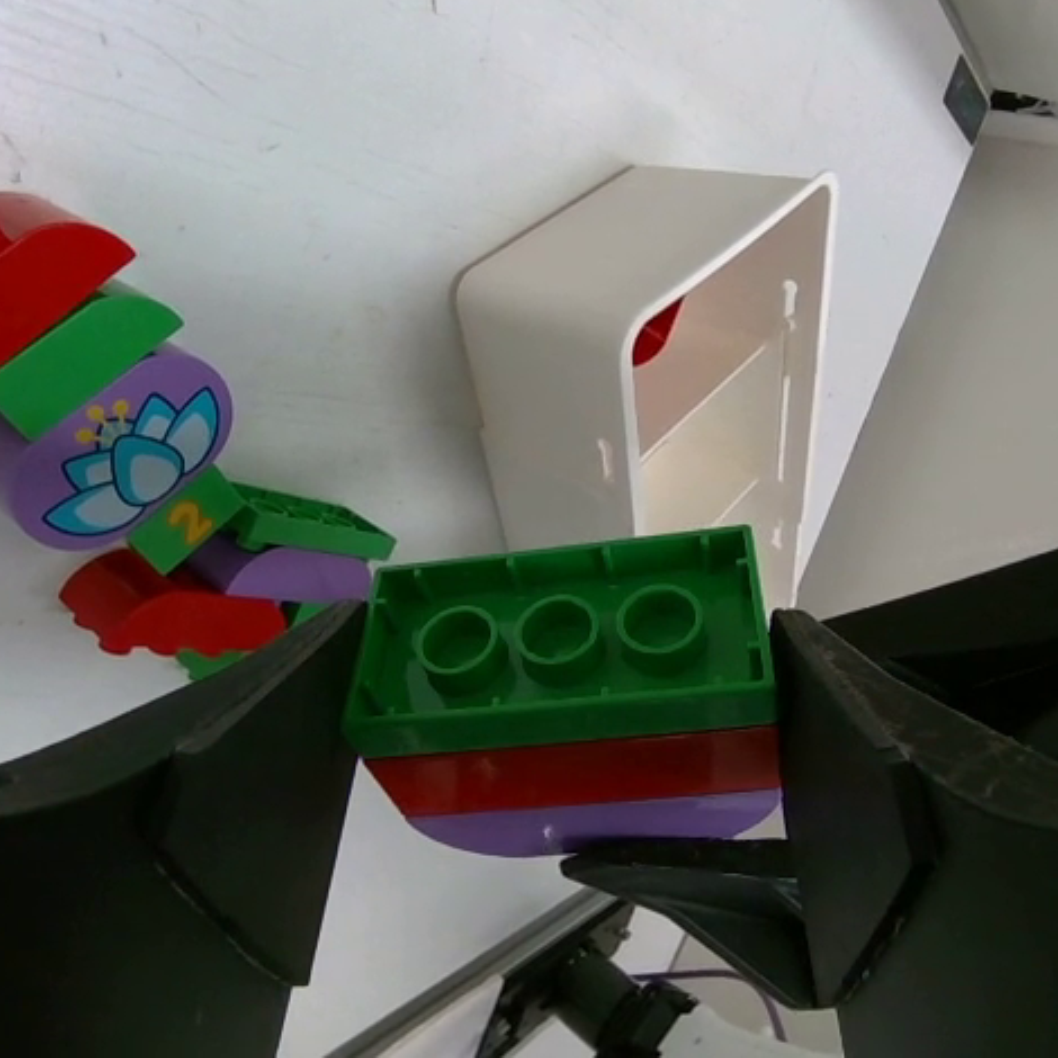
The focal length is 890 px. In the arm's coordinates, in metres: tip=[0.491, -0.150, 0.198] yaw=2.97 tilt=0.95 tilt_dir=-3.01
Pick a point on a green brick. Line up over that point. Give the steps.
Green brick: pixel (620, 640)
Going straight down, the gripper lands at: (110, 381)
Error right in the image ≈ -0.004 m
Error up in the image ≈ 0.008 m (measured in the arm's xy plane; from this camera angle, the point appears below the landing spot)
Image right, in the arm's axes = (cos(yaw), sin(yaw)) = (cos(2.97), sin(2.97)) = (-0.985, 0.171)
Image up, in the arm's axes = (-sin(yaw), cos(yaw)) = (-0.171, -0.985)
Move = error right · image right + error up · image up = -0.004 · (-0.985, 0.171) + 0.008 · (-0.171, -0.985) = (0.003, -0.009) m
Target = tip + move = (0.491, -0.150) + (0.003, -0.009) = (0.494, -0.159) m
Length of the move = √(0.003² + (-0.009)²) = 0.009 m
Lined up before the move (within 0.02 m)? 0.009 < 0.02, so yes
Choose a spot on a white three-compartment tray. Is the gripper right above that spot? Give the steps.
White three-compartment tray: pixel (608, 449)
Going straight down, the gripper lands at: (110, 381)
Error right in the image ≈ 0.134 m
Error up in the image ≈ -0.066 m
Image right, in the arm's axes = (cos(yaw), sin(yaw)) = (cos(2.97), sin(2.97)) = (-0.985, 0.171)
Image up, in the arm's axes = (-sin(yaw), cos(yaw)) = (-0.171, -0.985)
Move = error right · image right + error up · image up = 0.134 · (-0.985, 0.171) + (-0.066) · (-0.171, -0.985) = (-0.121, 0.088) m
Target = tip + move = (0.491, -0.150) + (-0.121, 0.088) = (0.370, -0.062) m
Length of the move = √((-0.121)² + 0.088²) = 0.150 m
Lined up (within 0.02 m)? 0.150 ≥ 0.02, so no
